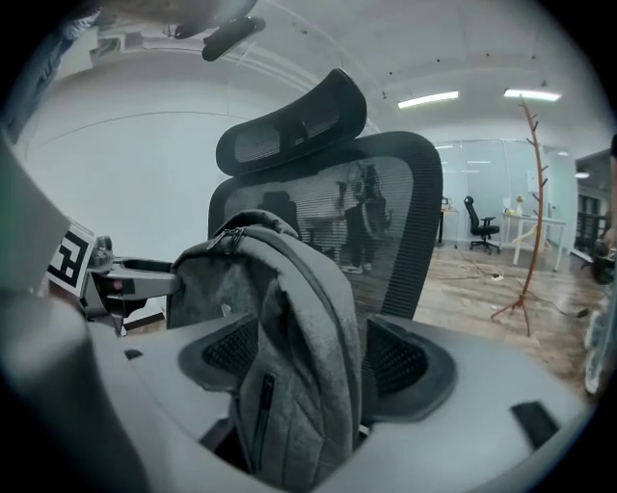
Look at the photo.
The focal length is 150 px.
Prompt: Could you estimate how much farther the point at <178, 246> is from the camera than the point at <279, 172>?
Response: 88.8 centimetres

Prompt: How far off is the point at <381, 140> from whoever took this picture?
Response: 17.9 centimetres

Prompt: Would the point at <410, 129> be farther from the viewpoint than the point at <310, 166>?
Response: Yes

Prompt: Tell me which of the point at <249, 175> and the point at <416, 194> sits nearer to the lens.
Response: The point at <416, 194>

